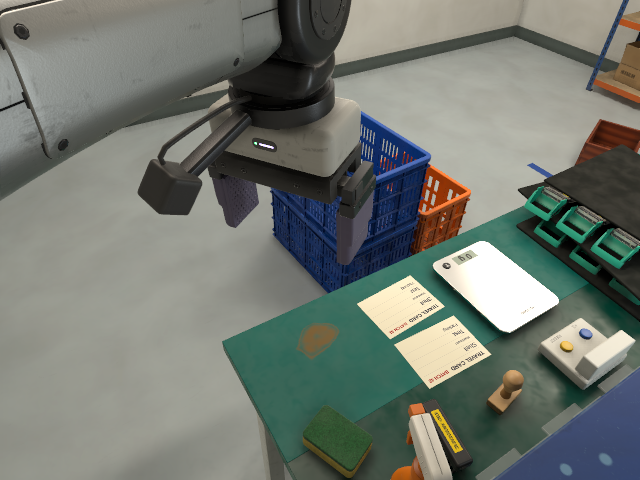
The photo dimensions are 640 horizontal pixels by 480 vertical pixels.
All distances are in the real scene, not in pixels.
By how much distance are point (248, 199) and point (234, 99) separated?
0.13m

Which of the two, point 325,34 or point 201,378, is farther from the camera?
point 201,378

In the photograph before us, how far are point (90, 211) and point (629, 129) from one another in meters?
3.08

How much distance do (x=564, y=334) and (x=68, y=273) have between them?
193.2 cm

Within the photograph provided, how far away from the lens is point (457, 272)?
3.288 ft

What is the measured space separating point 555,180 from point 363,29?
2.77m

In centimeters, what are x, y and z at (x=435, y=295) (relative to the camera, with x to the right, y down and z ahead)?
(24.3, 11.7, 97.6)

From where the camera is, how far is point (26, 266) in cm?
204.5

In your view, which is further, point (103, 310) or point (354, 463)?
point (103, 310)

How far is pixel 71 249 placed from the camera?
2.13m

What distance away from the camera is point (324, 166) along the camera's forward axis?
295 millimetres

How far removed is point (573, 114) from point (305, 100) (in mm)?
3531

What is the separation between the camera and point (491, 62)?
3907 millimetres

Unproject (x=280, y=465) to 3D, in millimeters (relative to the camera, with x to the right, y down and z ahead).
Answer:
(-98, 560, 1151)

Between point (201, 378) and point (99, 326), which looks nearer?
point (201, 378)

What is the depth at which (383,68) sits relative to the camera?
148.21 inches

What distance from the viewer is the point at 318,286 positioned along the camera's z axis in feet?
6.54

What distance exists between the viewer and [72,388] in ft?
5.30

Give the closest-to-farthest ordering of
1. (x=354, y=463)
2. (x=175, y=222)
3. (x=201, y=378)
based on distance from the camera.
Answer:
(x=354, y=463)
(x=201, y=378)
(x=175, y=222)

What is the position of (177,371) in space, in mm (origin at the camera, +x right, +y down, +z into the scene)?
(-514, 475, 1674)

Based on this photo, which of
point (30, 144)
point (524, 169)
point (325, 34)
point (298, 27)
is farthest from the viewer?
point (524, 169)

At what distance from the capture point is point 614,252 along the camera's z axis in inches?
39.53

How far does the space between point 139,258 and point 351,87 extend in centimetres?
213.2
